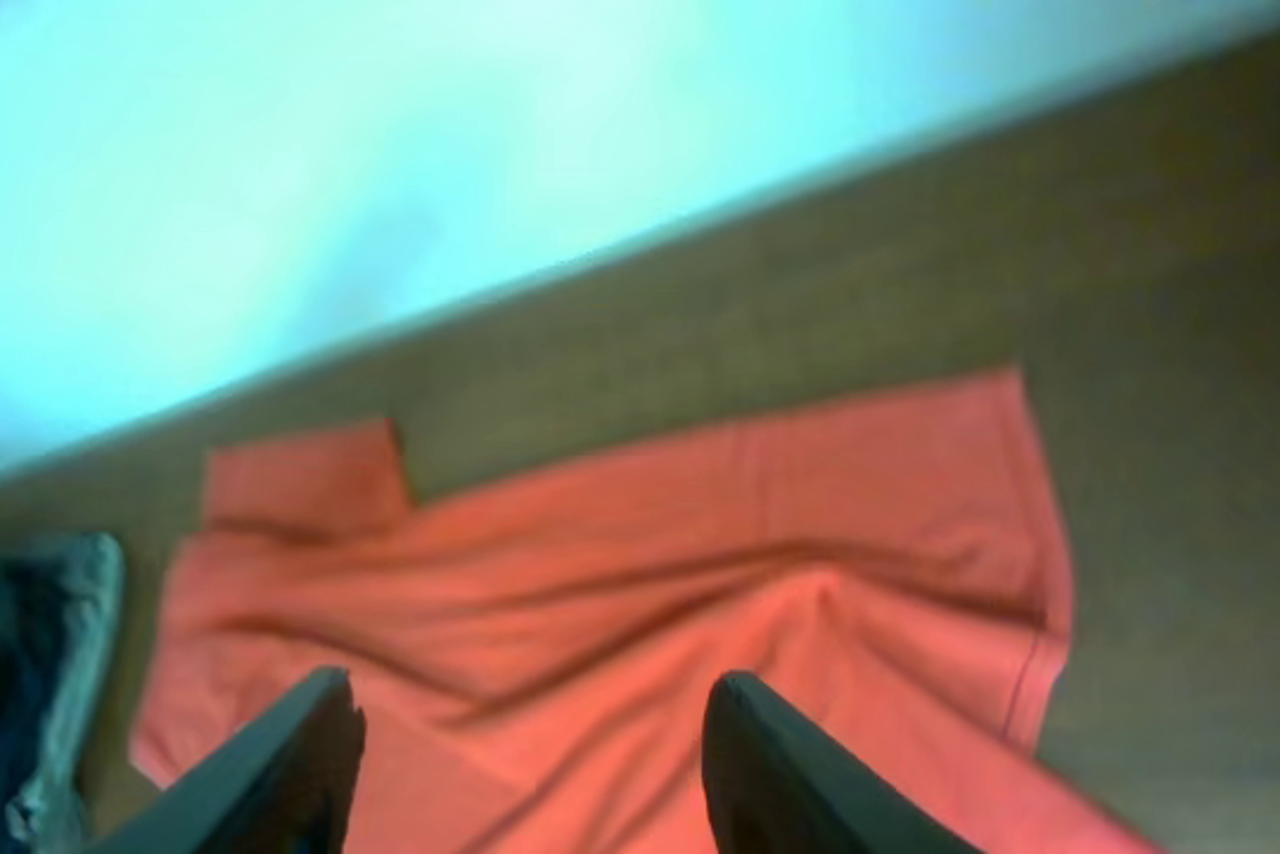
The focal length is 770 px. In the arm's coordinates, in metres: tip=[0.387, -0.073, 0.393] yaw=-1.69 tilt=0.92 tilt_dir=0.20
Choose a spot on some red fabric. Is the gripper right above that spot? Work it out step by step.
Red fabric: at (816, 546)
Going straight down, the gripper lands at: (803, 764)
Error right in the picture ≈ 0.025 m
Error up in the picture ≈ 0.123 m
Picture right, in the arm's axes = (cos(yaw), sin(yaw)) = (cos(-1.69), sin(-1.69)) = (-0.119, -0.993)
Picture up, in the arm's axes = (-sin(yaw), cos(yaw)) = (0.993, -0.119)
Move = error right × picture right + error up × picture up = 0.025 × (-0.119, -0.993) + 0.123 × (0.993, -0.119) = (0.119, -0.039) m
Goal = tip + move = (0.387, -0.073) + (0.119, -0.039) = (0.506, -0.112) m
Length of the move = √(0.119² + (-0.039)²) = 0.125 m
Lined up (within 0.02 m)? 0.125 ≥ 0.02, so no
